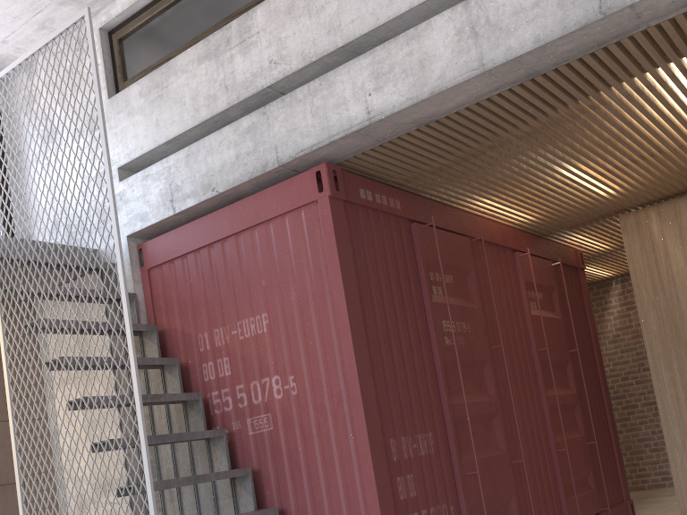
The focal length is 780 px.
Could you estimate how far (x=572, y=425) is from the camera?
7.62 meters

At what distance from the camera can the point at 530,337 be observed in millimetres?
7343

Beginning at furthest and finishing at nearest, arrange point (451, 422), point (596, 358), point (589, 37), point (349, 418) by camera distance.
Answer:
point (596, 358)
point (451, 422)
point (349, 418)
point (589, 37)

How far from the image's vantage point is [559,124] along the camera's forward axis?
5.49 meters

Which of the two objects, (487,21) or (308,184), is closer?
(487,21)

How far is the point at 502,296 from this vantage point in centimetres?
709

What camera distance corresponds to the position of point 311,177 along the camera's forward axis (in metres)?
5.29

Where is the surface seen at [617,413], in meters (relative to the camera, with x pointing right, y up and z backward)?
(4.09, -2.32, -11.45)

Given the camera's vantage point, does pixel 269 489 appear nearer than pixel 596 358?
Yes

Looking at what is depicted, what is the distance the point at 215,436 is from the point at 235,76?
250 cm

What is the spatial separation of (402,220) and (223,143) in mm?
1410

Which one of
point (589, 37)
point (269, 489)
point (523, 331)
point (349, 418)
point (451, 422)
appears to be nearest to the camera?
point (589, 37)

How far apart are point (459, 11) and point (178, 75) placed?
7.63 ft

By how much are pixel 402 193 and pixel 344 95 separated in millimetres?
1162

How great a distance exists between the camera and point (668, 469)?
35.8 feet

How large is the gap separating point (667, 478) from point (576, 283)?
4.09 meters

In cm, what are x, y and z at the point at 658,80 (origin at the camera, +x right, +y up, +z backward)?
(195, 108, -501)

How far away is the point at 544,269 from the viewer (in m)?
7.99

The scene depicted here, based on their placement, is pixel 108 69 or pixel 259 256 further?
pixel 108 69

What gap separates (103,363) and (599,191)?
4596mm

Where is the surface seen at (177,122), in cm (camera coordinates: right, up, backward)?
(-122, 98, -599)

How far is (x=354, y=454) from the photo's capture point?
4877mm

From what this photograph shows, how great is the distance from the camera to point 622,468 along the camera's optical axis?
846cm
